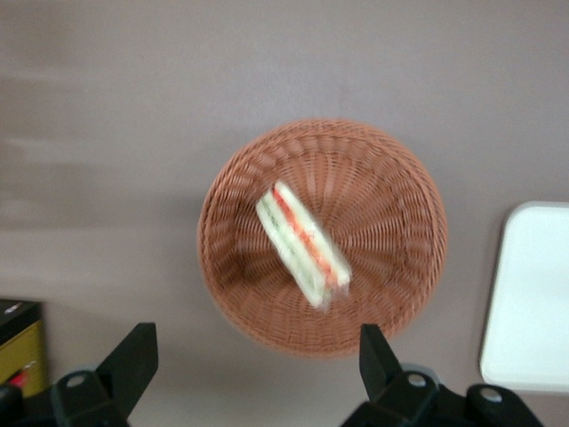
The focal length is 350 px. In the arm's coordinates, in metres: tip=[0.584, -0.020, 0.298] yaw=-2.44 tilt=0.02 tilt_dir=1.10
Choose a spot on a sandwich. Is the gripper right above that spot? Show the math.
Sandwich: at (302, 245)
Going straight down, the gripper lands at: (279, 229)
Gap right in the picture ≈ 0.025 m
Gap up in the picture ≈ -0.013 m
Picture right, in the arm's axes = (cos(yaw), sin(yaw)) = (cos(-2.44), sin(-2.44)) = (-0.764, -0.645)
Picture up, in the arm's axes = (-sin(yaw), cos(yaw)) = (0.645, -0.764)
Move = gap right · picture right + gap up · picture up = 0.025 · (-0.764, -0.645) + (-0.013) · (0.645, -0.764) = (-0.027, -0.006) m
Target = tip + move = (0.584, -0.020) + (-0.027, -0.006) = (0.557, -0.026) m
Length of the move = √((-0.027)² + (-0.006)²) = 0.028 m
Lined up (within 0.02 m)? 0.028 ≥ 0.02, so no
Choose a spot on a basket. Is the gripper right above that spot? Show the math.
Basket: at (391, 204)
Going straight down, the gripper lands at: (279, 229)
Gap right in the picture ≈ 0.140 m
Gap up in the picture ≈ 0.020 m
Picture right, in the arm's axes = (cos(yaw), sin(yaw)) = (cos(-2.44), sin(-2.44)) = (-0.764, -0.645)
Picture up, in the arm's axes = (-sin(yaw), cos(yaw)) = (0.645, -0.764)
Move = gap right · picture right + gap up · picture up = 0.140 · (-0.764, -0.645) + 0.020 · (0.645, -0.764) = (-0.094, -0.106) m
Target = tip + move = (0.584, -0.020) + (-0.094, -0.106) = (0.490, -0.126) m
Length of the move = √((-0.094)² + (-0.106)²) = 0.142 m
Lined up (within 0.02 m)? 0.142 ≥ 0.02, so no
